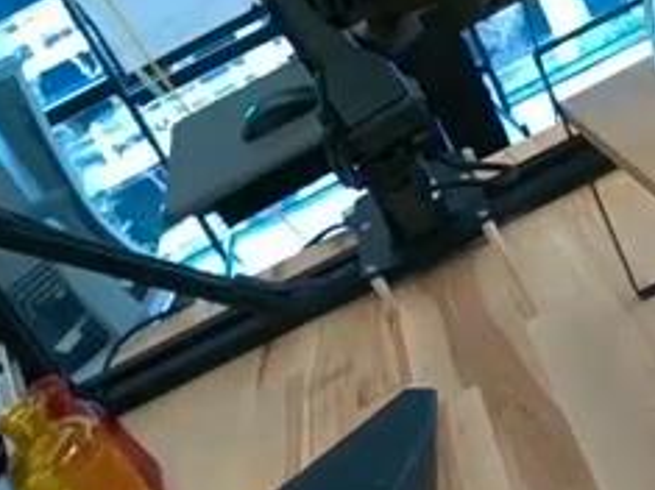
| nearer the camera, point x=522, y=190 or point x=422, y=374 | point x=422, y=374 |
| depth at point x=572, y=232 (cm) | 71 |
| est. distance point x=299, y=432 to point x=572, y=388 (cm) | 22 |
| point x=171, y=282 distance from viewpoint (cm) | 81 |
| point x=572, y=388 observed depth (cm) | 53 |
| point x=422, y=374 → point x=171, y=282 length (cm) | 27 |
